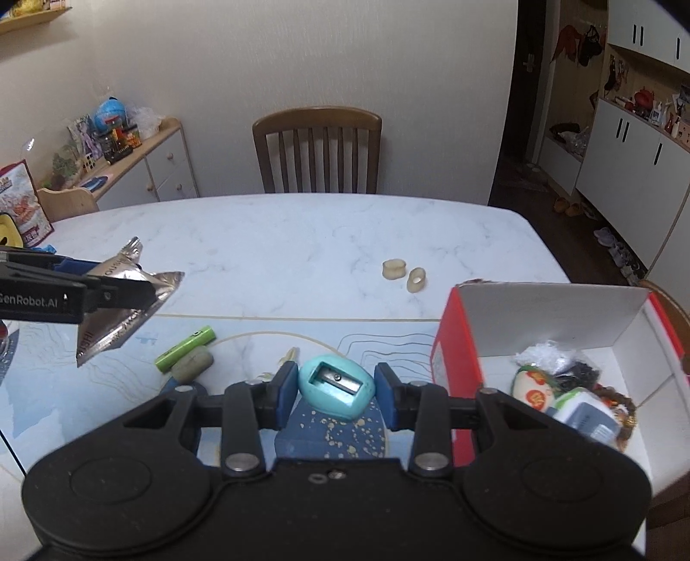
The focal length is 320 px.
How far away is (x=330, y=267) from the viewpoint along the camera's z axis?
1.447 ft

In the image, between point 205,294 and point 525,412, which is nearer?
point 525,412

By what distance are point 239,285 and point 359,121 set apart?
2.750ft

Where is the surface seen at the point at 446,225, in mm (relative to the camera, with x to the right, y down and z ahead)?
(181, -116, 510)

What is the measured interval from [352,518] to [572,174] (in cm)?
287.8

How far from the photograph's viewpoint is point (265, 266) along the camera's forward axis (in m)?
0.446

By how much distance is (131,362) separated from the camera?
33.3 cm

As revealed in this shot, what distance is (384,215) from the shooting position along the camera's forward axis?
0.530 metres

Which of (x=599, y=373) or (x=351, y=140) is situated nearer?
(x=599, y=373)

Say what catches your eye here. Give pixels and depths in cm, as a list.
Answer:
- wooden chair (318,119): 100.1 cm
- teal egg-shaped pencil sharpener (335,385): 13.0 cm
- white marble-patterned table (280,246): 47.7 cm
- open red box (457,345): 24.2 cm
- grey-green cylinder (193,365): 31.7 cm

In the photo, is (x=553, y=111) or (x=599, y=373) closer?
(x=599, y=373)

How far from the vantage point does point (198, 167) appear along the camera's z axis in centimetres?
119.2

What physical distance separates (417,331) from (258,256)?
0.253 metres

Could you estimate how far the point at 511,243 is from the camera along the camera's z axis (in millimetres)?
478

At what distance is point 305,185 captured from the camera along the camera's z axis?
1213mm

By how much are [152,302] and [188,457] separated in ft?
0.456

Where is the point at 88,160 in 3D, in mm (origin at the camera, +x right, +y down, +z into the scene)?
(-879, -470, 795)

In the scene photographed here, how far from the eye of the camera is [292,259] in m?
0.457
